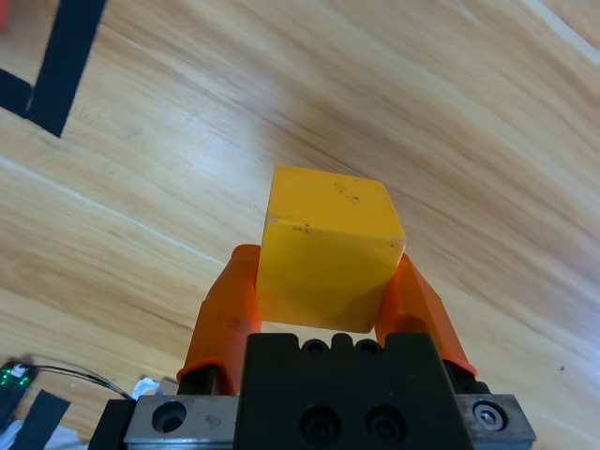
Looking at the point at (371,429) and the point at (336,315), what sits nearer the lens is the point at (371,429).
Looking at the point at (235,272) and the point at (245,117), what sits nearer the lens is the point at (235,272).
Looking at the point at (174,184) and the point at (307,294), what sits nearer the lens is the point at (307,294).
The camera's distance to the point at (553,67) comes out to 7.9 inches.
